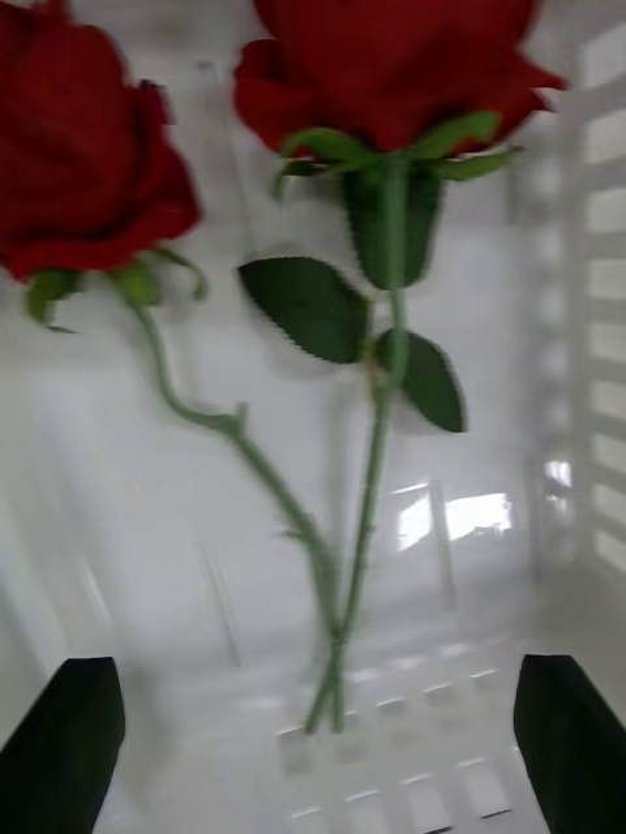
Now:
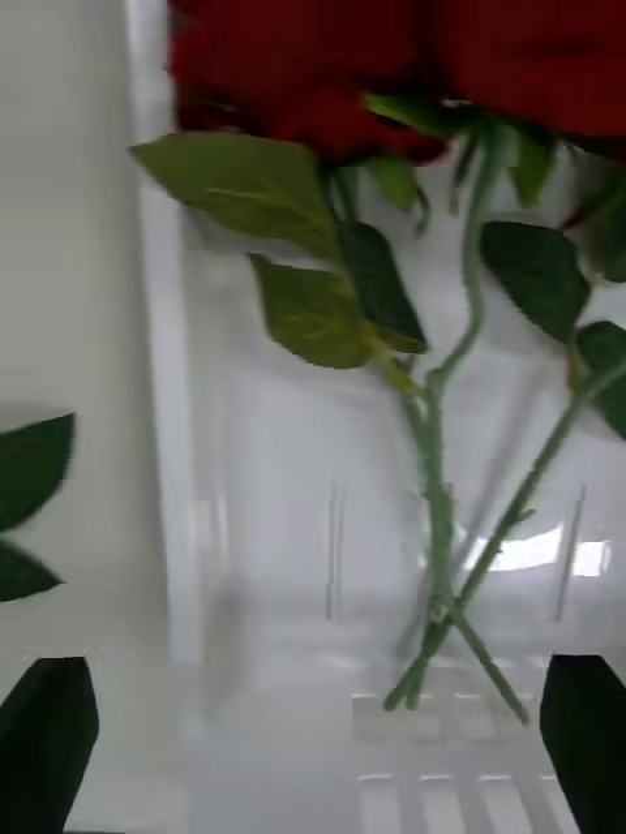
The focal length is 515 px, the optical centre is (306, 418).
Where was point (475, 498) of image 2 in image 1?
[331, 522]
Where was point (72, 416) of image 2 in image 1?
out of view
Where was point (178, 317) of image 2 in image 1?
out of view
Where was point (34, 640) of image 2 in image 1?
out of view
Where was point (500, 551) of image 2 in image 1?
[371, 564]
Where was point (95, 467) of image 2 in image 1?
out of view
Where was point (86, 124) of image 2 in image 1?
out of view
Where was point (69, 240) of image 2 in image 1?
out of view
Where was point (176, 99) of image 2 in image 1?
out of view
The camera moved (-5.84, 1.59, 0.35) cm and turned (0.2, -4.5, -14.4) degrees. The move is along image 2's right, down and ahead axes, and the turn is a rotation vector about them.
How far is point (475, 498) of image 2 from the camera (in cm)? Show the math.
Same point in image 1: (331, 522)
Lens distortion: small
Corrected for the turn = (331, 522) rotated by (-0.2, 4.5, 14.4) degrees = (344, 532)
Disparity in x = 344 - 475 = -131 px
Pixels from centre = 344 - 306 = 38 px
Depth = (focal length * move right - pixels from centre * move ahead) / disparity = (515 * (-5.84) - 38 * 0.35) / (-131) = (-3007.6 - 13.3) / (-131) = -3020.9 / (-131) = 23.1 cm
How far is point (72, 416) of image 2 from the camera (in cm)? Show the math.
Same point in image 1: out of view, so can't triangulate
Depth ≈ 22.5 cm
